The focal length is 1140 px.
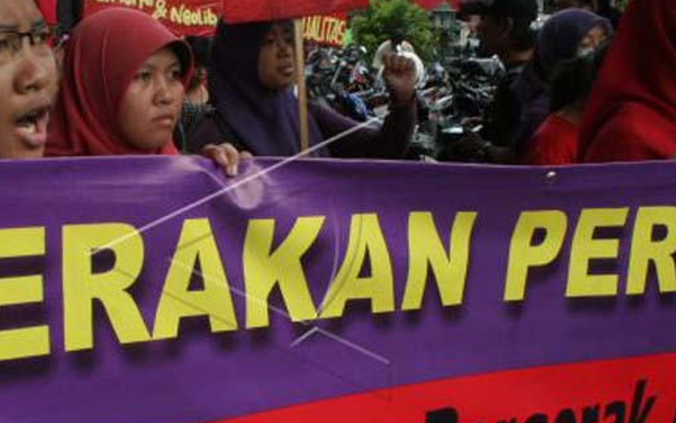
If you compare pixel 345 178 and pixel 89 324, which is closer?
pixel 89 324

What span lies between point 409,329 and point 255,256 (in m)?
0.37

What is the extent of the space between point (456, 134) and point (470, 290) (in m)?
6.75

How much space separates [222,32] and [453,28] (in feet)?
94.1

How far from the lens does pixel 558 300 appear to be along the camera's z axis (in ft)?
8.02

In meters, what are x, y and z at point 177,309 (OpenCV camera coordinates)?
(-0.27, 0.16, 1.88)

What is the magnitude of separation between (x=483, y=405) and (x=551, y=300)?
0.29 metres

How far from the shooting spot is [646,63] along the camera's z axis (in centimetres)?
310

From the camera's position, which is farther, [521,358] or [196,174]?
[521,358]

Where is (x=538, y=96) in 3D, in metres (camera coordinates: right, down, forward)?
(0.92, -0.53, 5.41)

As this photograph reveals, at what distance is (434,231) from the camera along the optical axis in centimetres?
225

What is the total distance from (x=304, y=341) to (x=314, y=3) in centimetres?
259

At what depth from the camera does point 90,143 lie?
2.84 metres

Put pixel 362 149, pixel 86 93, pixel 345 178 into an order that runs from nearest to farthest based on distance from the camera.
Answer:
pixel 345 178, pixel 86 93, pixel 362 149

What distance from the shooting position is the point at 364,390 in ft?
6.88

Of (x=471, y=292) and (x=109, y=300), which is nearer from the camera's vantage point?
(x=109, y=300)

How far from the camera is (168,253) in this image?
1874mm

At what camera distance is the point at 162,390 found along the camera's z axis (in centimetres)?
184

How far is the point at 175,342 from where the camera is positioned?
1.87 meters

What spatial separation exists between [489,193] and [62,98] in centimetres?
122

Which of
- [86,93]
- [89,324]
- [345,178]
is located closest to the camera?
[89,324]

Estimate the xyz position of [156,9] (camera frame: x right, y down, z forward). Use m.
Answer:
(-1.07, -1.19, 6.70)

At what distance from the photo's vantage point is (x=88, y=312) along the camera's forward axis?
5.79 ft
